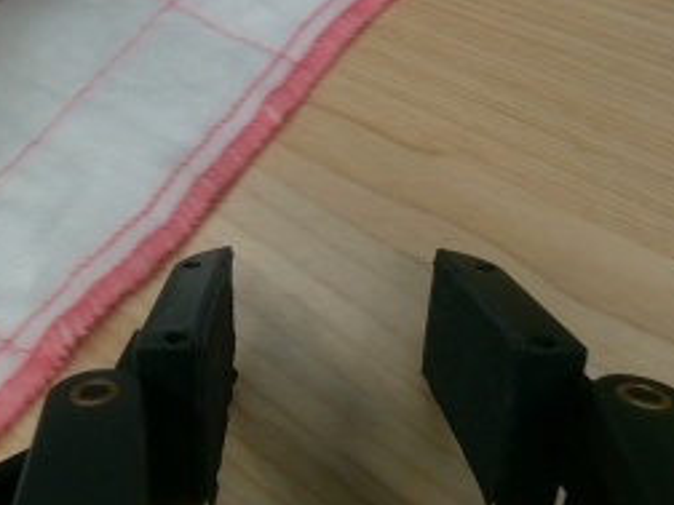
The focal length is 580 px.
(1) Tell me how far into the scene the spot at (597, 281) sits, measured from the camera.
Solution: 124 mm
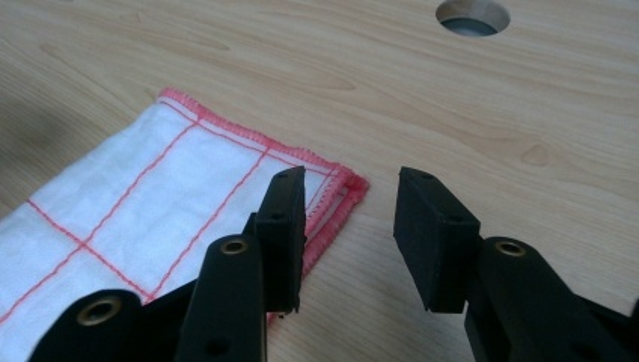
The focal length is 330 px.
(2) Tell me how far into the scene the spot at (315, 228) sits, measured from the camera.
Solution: 151 mm
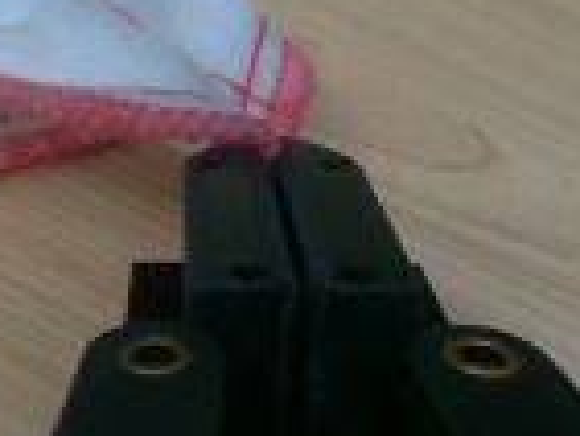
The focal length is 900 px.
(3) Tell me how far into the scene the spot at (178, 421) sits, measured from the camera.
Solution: 66 mm
